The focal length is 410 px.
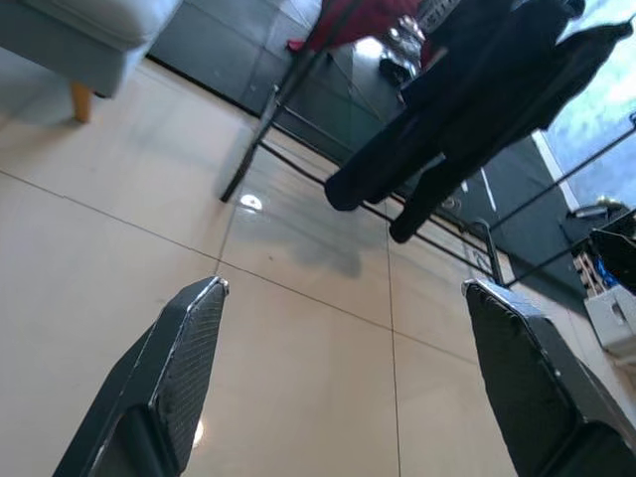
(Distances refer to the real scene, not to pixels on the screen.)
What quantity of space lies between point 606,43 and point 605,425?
99.7 centimetres

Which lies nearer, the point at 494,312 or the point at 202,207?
the point at 494,312

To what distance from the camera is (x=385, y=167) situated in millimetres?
970

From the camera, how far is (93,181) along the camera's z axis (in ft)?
3.133

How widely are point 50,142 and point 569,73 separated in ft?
3.867

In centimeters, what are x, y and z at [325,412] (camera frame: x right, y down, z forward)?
(1.4, 40.7, 92.5)

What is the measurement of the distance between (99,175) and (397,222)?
0.782 metres

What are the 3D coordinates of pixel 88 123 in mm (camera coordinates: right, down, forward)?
(-596, -292, 1039)

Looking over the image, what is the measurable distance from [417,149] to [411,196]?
0.180 meters

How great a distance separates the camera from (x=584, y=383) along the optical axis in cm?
7.0

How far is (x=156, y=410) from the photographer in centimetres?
6.7

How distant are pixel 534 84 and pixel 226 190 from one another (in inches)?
31.97

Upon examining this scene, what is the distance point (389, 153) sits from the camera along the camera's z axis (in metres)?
0.949

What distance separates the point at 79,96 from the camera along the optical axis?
0.976 m

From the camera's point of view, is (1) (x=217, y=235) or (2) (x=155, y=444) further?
(1) (x=217, y=235)

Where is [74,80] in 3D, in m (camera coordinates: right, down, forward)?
(-0.559, -0.355, 0.915)

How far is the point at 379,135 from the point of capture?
964mm

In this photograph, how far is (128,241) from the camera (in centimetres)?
91.8

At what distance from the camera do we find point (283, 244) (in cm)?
116.8

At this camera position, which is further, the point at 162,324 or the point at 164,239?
the point at 164,239

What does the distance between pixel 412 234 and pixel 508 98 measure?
0.429 metres

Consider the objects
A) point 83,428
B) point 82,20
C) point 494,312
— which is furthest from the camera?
point 82,20

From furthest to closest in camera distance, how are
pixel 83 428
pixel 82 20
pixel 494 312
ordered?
pixel 82 20, pixel 494 312, pixel 83 428
